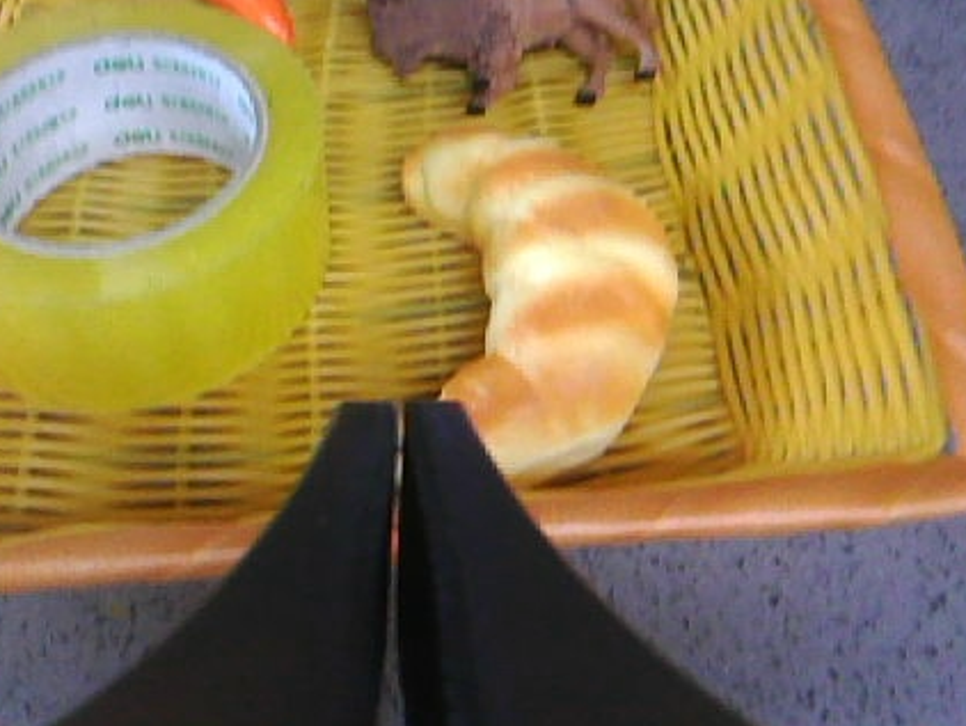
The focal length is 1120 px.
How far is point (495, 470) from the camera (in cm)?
9.8
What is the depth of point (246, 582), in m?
0.078
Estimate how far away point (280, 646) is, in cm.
7.0
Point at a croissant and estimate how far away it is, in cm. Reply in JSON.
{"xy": [580, 280], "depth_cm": 26.9}
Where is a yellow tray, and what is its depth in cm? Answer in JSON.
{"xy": [829, 390], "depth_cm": 25.3}
